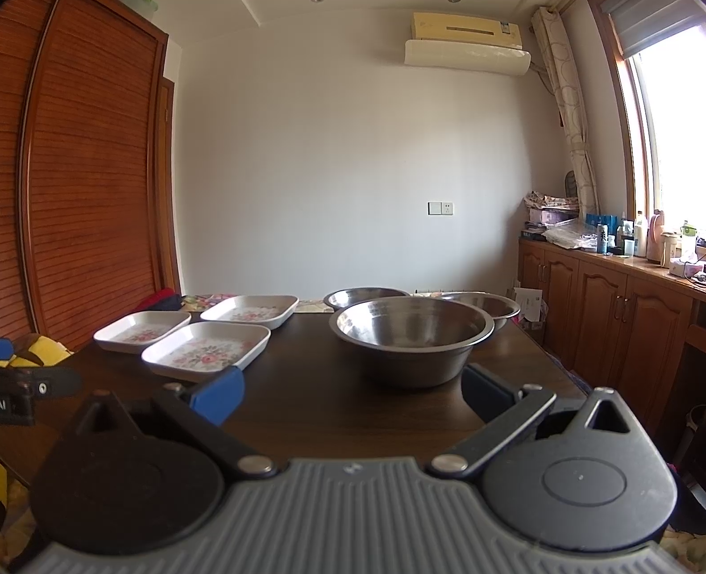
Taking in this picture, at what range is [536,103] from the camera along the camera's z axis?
1.949 m

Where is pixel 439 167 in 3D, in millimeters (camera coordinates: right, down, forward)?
(592, -816, 2126)

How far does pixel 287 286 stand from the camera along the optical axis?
234.0cm

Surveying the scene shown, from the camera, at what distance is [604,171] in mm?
1521

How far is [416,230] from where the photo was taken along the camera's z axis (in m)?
2.217

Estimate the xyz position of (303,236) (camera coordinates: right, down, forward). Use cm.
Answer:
(-34.2, -35.1, 226.8)

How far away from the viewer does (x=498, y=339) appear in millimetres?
400

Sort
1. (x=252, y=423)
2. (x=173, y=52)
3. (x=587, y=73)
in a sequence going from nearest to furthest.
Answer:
(x=252, y=423)
(x=587, y=73)
(x=173, y=52)

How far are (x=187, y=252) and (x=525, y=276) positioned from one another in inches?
97.96

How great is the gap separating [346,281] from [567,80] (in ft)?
6.990

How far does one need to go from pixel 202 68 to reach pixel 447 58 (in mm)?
1866

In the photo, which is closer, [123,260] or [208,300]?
[123,260]

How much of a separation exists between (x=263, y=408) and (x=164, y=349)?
0.194m

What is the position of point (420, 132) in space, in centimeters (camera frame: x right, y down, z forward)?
(46.3, -106.0, 208.9)

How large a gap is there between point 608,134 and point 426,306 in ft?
6.543

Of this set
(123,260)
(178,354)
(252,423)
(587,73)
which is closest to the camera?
(252,423)

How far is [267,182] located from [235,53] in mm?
1155

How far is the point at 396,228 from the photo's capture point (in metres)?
2.224

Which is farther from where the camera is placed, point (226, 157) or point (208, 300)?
point (226, 157)

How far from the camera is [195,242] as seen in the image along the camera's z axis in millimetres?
2317

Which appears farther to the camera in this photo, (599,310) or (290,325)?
(599,310)

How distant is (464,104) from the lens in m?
2.017

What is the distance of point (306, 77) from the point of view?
2043mm
